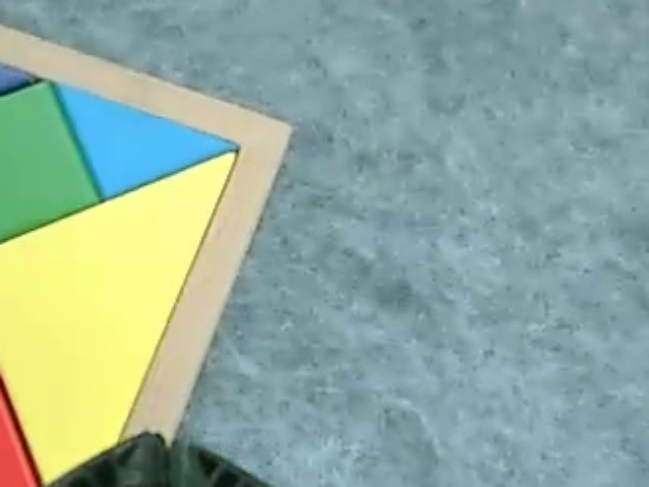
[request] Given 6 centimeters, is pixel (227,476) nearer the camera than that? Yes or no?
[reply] No.
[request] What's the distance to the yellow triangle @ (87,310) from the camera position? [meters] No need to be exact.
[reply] 0.19
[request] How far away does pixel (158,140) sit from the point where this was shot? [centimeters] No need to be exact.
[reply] 21
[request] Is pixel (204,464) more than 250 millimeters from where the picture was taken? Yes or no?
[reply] No.
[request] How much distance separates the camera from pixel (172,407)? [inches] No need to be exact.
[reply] 7
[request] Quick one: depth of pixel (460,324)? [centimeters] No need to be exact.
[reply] 21
